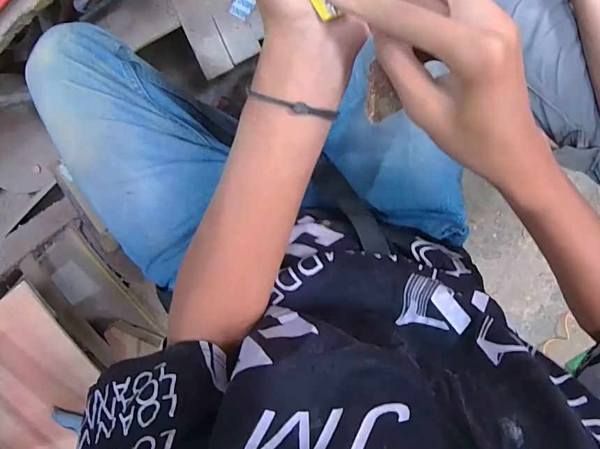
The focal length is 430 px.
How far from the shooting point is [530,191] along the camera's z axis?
0.21 m

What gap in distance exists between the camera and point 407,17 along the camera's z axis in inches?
6.53

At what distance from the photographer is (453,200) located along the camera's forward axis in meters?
0.42

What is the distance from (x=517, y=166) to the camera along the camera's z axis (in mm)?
199

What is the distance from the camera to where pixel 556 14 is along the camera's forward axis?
0.38m

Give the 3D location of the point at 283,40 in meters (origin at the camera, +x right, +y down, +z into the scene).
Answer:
(-0.011, -0.091, 0.203)

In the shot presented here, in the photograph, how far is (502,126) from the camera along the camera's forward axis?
7.13 inches

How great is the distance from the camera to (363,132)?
0.40 meters

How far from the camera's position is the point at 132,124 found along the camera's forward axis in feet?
1.36

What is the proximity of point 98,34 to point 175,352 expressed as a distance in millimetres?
362

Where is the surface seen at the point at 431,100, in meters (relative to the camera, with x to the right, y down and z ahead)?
(0.060, -0.058, 0.187)

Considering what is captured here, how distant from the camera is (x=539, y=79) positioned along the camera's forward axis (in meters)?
0.41

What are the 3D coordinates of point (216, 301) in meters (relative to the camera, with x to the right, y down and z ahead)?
(-0.055, 0.051, 0.276)
